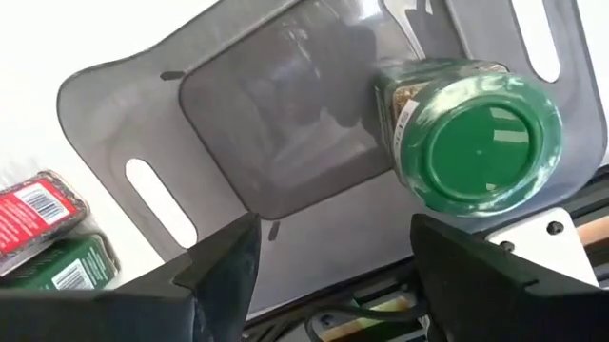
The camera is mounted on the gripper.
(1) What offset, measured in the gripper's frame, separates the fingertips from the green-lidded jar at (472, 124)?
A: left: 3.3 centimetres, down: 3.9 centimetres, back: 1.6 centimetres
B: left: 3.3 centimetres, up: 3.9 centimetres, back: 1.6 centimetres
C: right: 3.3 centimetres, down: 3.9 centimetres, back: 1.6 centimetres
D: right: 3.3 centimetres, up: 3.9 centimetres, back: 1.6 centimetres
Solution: D: right: 3.3 centimetres, up: 3.9 centimetres, back: 1.6 centimetres
